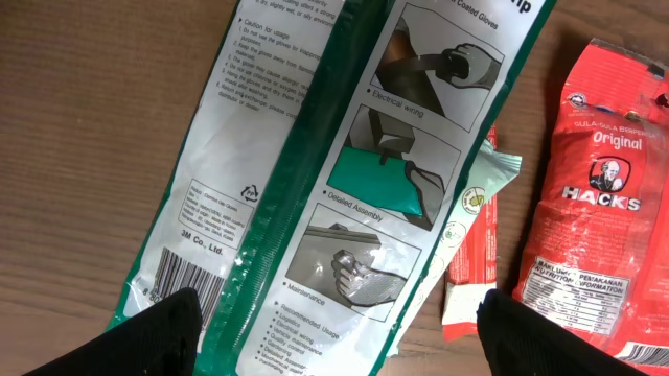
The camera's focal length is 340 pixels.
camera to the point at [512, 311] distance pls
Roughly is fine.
about 79 millimetres
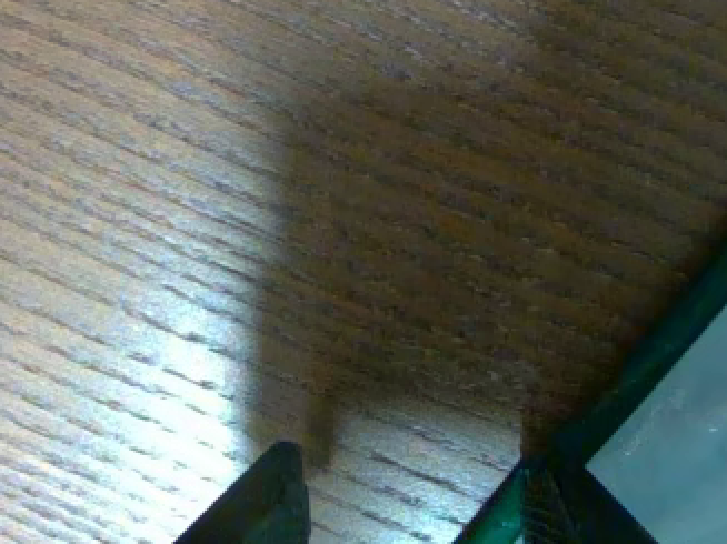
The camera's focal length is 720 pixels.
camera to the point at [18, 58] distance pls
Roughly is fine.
about 95 millimetres
